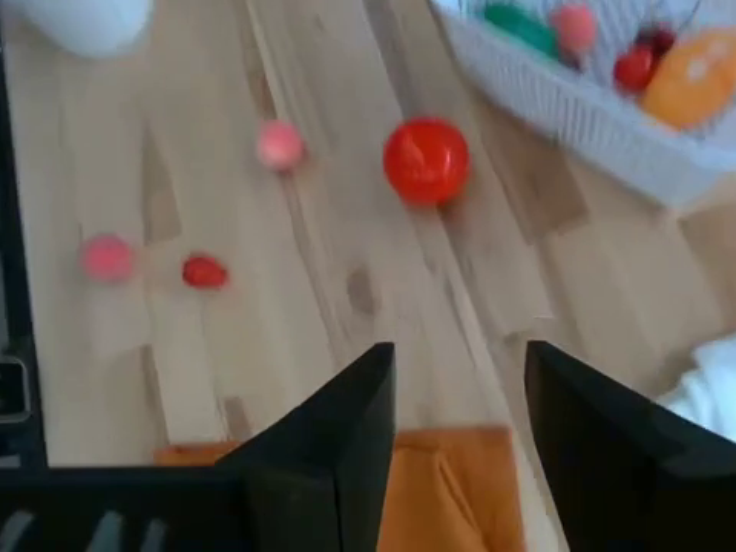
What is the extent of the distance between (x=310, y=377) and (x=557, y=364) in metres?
0.254

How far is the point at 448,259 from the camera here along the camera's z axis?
0.317m

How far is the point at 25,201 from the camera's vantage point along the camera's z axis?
0.432m

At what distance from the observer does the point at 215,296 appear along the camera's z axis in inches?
14.19

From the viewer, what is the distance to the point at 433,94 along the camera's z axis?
0.347m

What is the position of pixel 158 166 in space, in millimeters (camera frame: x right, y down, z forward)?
(-160, -84, 401)

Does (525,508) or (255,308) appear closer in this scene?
(525,508)

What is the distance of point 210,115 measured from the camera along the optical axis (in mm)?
398

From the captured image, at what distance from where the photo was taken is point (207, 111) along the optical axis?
40.0 cm

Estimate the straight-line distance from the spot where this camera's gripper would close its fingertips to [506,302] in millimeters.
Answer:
203

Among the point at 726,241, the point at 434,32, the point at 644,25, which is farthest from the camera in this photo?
the point at 434,32

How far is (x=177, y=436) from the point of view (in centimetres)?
34.5

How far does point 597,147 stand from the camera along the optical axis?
27.5 cm

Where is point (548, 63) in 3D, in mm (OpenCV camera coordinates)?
(89, -105, 238)

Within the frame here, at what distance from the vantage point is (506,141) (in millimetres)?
323

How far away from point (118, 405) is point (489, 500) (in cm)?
25.9

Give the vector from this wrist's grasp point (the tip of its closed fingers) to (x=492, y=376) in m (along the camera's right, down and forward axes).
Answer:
(0.053, 0.042, 0.185)

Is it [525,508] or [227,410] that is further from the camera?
[227,410]

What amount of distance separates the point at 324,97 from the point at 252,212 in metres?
0.100

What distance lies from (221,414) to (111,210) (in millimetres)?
186

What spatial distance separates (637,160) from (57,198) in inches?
16.76

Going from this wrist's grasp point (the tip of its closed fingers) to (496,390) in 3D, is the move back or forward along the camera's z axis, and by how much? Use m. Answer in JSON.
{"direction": "forward", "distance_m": 0.183}

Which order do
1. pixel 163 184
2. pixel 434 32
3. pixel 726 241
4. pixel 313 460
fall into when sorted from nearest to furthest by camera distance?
1. pixel 313 460
2. pixel 726 241
3. pixel 434 32
4. pixel 163 184

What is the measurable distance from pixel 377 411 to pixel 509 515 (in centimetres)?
23.2

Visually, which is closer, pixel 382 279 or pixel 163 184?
pixel 382 279

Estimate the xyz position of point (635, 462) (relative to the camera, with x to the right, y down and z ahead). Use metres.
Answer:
(0.034, 0.023, 0.059)

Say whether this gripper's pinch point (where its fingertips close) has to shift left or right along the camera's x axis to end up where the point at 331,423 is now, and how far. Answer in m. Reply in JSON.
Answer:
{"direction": "left", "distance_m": 0.027}
